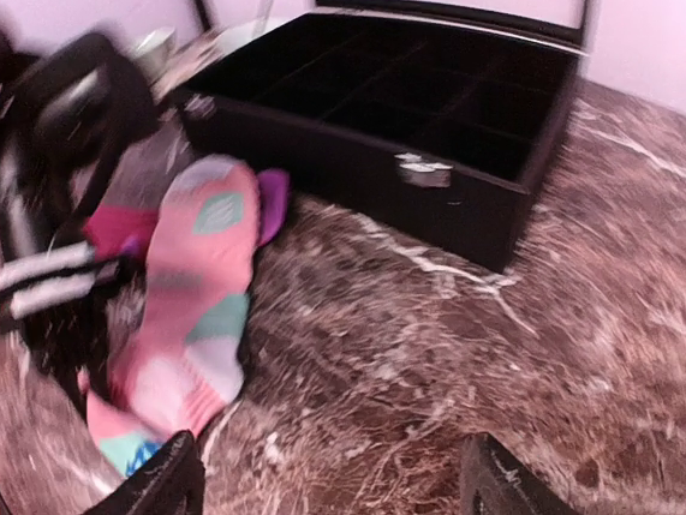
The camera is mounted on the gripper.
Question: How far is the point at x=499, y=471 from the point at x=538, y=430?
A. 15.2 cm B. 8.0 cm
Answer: A

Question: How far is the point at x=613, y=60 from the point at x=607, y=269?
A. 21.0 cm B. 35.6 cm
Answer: B

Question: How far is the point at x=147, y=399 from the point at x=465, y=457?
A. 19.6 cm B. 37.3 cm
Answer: A

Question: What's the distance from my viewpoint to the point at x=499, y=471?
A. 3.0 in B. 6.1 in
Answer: A

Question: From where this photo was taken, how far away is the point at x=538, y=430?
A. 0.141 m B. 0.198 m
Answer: B

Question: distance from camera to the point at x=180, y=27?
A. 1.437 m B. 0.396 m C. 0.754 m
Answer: C

